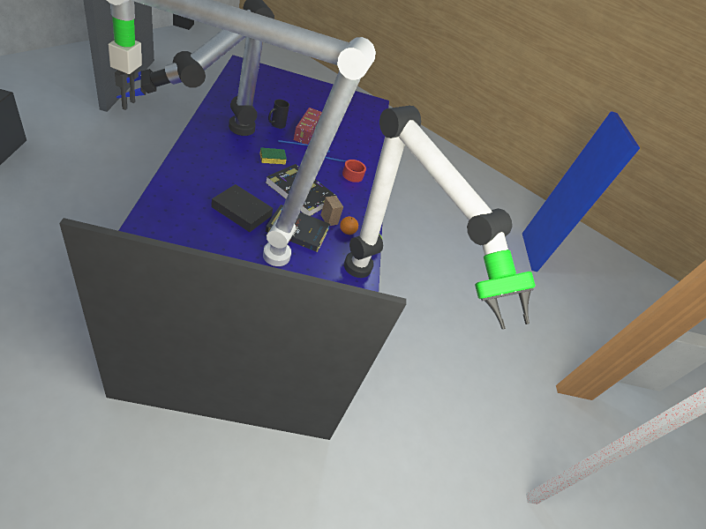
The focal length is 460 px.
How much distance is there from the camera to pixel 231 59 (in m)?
2.386

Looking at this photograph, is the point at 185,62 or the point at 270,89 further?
the point at 270,89

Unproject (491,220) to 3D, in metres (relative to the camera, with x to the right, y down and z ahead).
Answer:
(0.339, -0.107, 1.135)

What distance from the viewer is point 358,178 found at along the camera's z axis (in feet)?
6.381

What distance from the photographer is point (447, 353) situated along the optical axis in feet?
7.657

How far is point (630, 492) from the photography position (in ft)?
6.817

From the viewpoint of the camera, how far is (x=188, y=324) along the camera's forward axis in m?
1.377

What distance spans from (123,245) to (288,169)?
32.52 inches

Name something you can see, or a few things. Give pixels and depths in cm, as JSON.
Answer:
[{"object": "mug", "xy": [279, 114], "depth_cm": 202.4}, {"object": "box", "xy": [307, 126], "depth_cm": 202.1}]

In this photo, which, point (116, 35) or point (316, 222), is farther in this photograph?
point (316, 222)

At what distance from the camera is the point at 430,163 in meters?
1.203

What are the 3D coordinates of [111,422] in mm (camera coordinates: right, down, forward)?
(-893, 586, 1715)

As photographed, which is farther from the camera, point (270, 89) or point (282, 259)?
point (270, 89)

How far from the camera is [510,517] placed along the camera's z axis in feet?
6.106

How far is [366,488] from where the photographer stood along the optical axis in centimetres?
179.4

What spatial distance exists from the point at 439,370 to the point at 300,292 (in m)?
1.247

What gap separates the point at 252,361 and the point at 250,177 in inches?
28.37

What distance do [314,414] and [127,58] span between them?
1293mm
